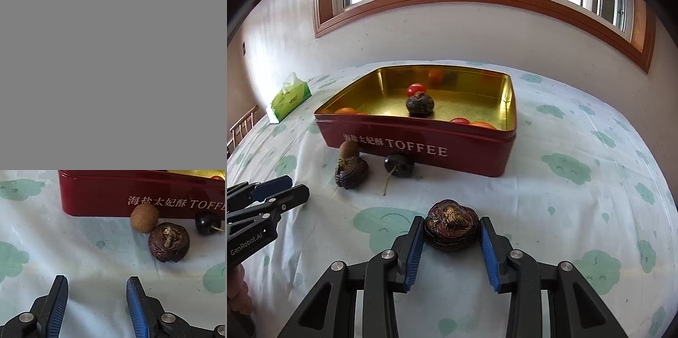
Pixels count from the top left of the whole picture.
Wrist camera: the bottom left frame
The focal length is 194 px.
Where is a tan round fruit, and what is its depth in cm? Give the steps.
Position in the image: (144, 218)
Endpoints: (134, 208), (155, 226)
Apparent span = √((155 − 134)² + (226 − 208)²) = 28 px
Physical span ≈ 2.3 cm
Distance from the camera = focal length × physical span / apparent span = 194 × 2.3 / 28 = 15.9 cm
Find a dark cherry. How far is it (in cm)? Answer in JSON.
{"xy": [206, 222], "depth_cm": 15.8}
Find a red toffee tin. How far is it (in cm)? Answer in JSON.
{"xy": [158, 196], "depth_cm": 16.1}
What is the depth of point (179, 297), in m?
0.13
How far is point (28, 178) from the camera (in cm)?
21.4
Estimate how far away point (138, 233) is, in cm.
16.8
